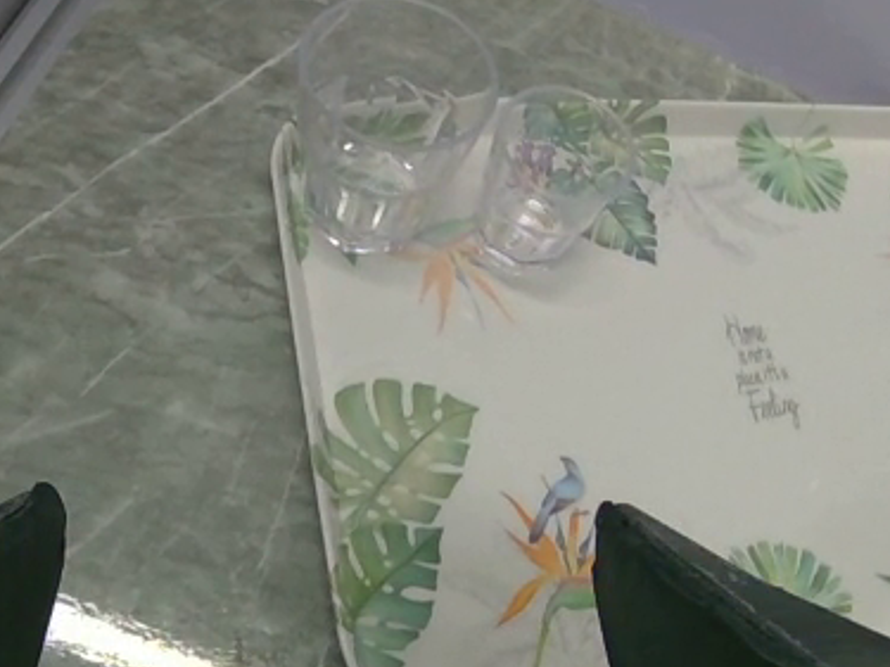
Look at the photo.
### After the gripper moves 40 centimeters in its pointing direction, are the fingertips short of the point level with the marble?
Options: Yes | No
No

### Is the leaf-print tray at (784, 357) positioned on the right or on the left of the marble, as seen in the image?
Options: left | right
right

